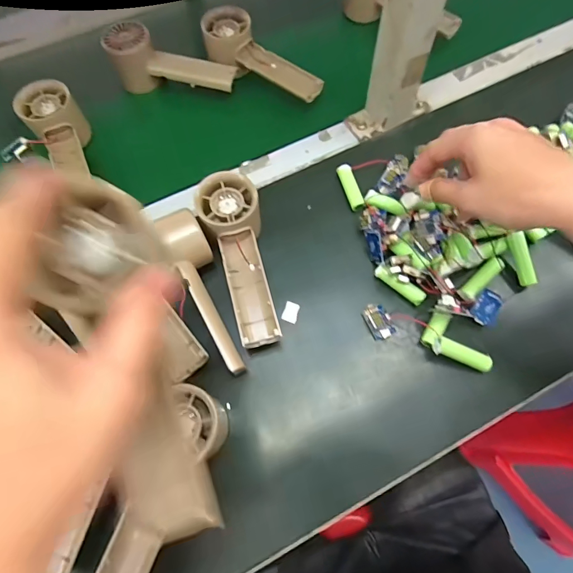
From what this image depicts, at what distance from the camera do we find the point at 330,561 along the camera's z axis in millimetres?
450

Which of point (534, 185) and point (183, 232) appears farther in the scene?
point (183, 232)

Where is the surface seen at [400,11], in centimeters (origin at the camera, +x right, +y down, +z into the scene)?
(9.7, -23.4, 32.6)

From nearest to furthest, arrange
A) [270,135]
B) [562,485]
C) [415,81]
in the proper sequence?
[415,81], [270,135], [562,485]

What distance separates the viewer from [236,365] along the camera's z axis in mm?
319

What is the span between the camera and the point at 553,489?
1024 millimetres

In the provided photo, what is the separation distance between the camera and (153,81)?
18.58 inches

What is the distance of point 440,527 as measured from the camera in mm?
456

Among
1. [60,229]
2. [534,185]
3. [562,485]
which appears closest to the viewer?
[60,229]

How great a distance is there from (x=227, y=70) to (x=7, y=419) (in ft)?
1.47

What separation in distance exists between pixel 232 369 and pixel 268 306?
0.06 m

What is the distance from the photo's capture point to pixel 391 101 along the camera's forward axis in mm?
403

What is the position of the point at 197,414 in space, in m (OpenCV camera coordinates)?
(-0.066, 0.095, 0.287)

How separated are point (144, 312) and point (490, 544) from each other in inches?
19.30

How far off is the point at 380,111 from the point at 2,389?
0.42m

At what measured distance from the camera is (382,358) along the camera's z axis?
344 mm

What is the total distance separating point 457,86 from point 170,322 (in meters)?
0.43

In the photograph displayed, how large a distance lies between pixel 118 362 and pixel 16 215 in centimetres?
6.3

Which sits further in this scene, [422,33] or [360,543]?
[360,543]

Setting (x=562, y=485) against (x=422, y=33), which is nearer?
(x=422, y=33)

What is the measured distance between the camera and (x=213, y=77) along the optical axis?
0.46m

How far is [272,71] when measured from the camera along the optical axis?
0.45 metres

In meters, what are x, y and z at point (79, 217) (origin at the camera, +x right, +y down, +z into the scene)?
(-0.092, -0.031, 0.172)
